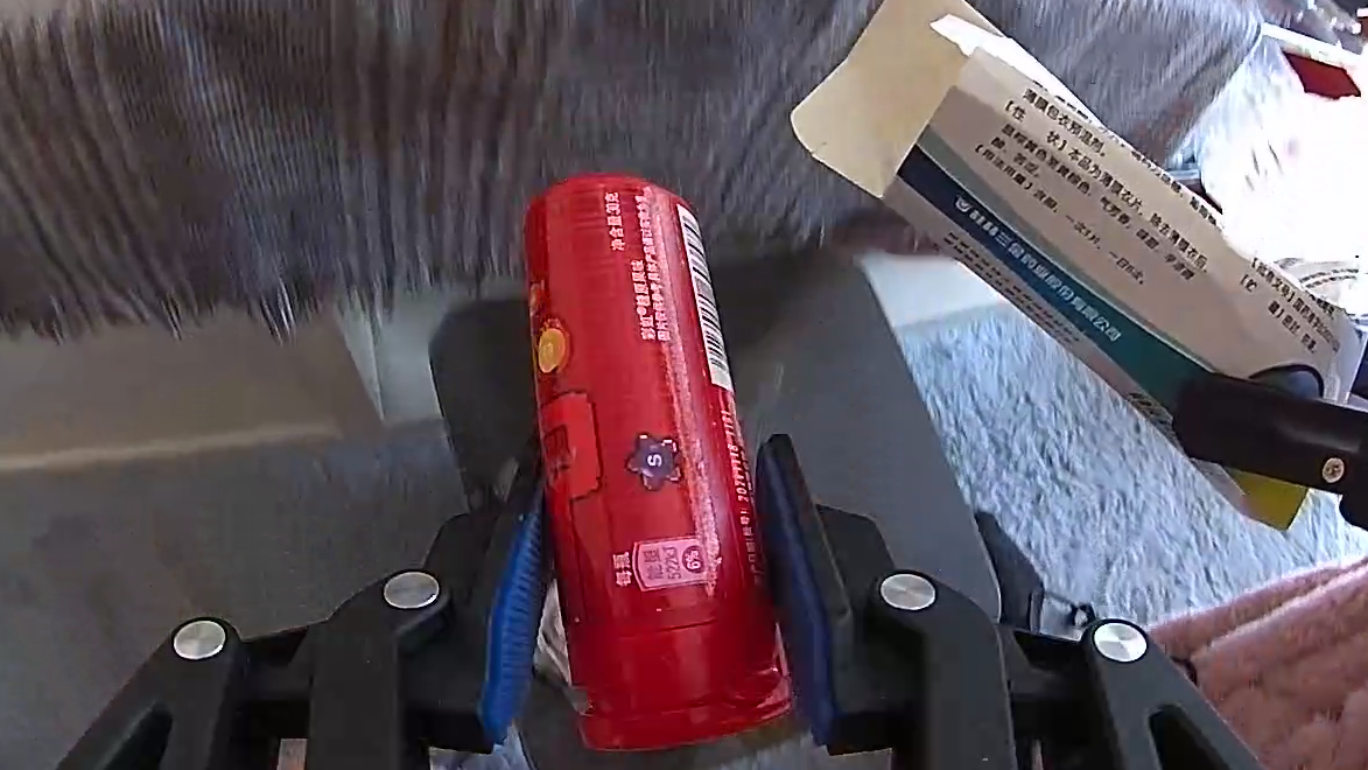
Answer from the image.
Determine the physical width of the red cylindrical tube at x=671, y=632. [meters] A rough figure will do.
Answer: 0.03 m
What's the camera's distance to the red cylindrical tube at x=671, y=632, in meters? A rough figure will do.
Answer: 0.09 m
